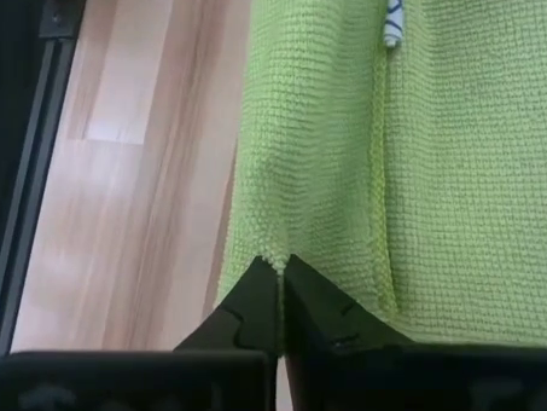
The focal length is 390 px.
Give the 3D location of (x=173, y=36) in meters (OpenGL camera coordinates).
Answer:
(-0.043, 0.072, -0.164)

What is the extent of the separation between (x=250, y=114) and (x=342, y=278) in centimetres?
5.6

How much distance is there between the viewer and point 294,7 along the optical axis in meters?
0.10

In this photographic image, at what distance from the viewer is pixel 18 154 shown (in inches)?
7.55

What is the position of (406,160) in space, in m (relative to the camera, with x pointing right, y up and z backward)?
(0.040, 0.014, -0.125)

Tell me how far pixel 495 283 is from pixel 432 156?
0.130 feet

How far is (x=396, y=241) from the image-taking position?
0.12 metres

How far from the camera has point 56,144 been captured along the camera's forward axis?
18.0 cm

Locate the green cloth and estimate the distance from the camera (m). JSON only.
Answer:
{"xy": [448, 165], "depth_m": 0.123}

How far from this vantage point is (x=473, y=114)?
122 mm

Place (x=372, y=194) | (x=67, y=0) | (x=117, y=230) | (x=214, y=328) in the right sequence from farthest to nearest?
(x=67, y=0) > (x=117, y=230) > (x=372, y=194) > (x=214, y=328)

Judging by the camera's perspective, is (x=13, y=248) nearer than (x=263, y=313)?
No

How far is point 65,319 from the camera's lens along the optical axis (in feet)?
0.54

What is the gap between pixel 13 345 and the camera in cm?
17.5

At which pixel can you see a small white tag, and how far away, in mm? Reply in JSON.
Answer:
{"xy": [395, 13], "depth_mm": 126}

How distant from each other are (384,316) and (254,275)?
0.170 ft

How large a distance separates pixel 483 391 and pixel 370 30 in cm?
11.0

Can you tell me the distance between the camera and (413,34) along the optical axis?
12.8 centimetres

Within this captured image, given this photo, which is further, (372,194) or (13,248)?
(13,248)
